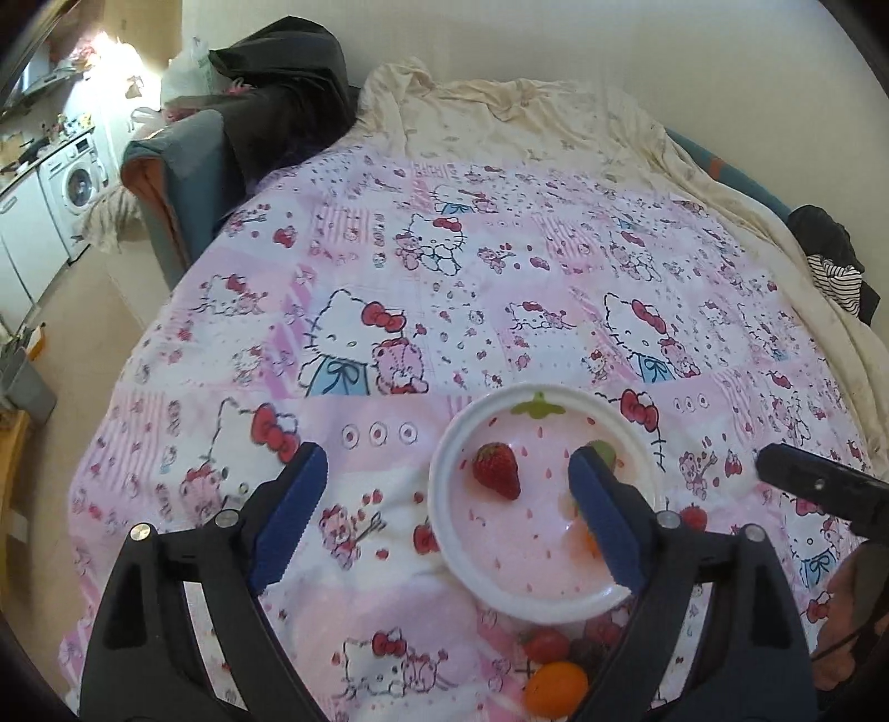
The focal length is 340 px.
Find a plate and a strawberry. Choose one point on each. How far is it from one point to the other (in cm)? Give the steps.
Plate: at (523, 555), depth ~ 21.7 cm
Strawberry: at (495, 470), depth ~ 23.2 cm
Offset across the image ~ 6.9 cm
Depth offset = 23.2 - 21.7 = 1.5 cm
Straight-line distance = sqrt(offset across the image**2 + depth offset**2) = sqrt(6.9**2 + 1.5**2) = 7.1 cm
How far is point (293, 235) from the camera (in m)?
0.35
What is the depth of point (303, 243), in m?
0.36
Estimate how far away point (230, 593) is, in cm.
4.5
